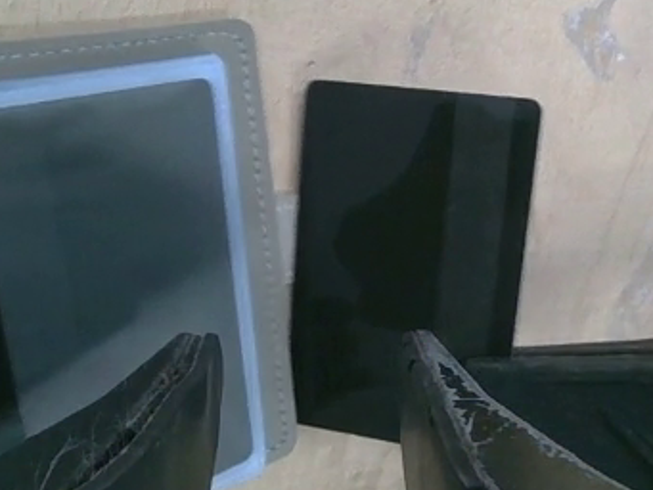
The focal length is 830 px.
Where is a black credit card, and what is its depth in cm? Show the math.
Position in the image: (414, 155)
Endpoints: (391, 440), (425, 91)
Size in pixels = √((425 − 391)² + (440 − 91)²) = 351 px
Physical size ≈ 8.6 cm
Distance from the camera = focal length × physical size / size in pixels = 830 × 8.6 / 351 = 20.3 cm
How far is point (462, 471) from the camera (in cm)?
8.3
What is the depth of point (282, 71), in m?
0.190
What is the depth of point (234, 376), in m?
0.193
